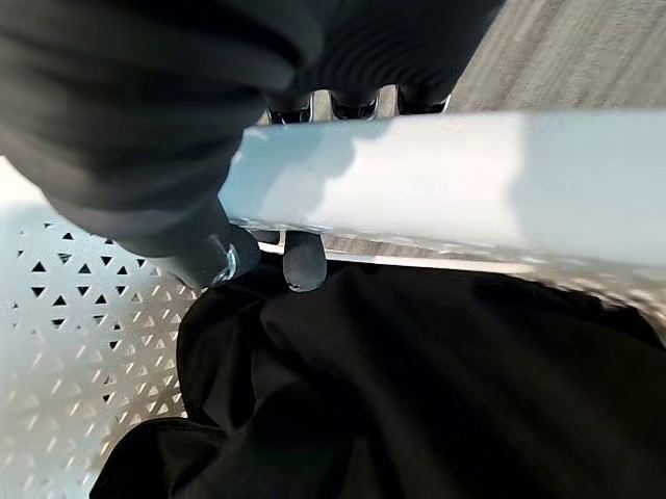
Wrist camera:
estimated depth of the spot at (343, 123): 7 centimetres
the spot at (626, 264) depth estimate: 7 centimetres
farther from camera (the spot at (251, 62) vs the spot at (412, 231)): the spot at (412, 231)
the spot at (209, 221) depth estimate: 7 centimetres
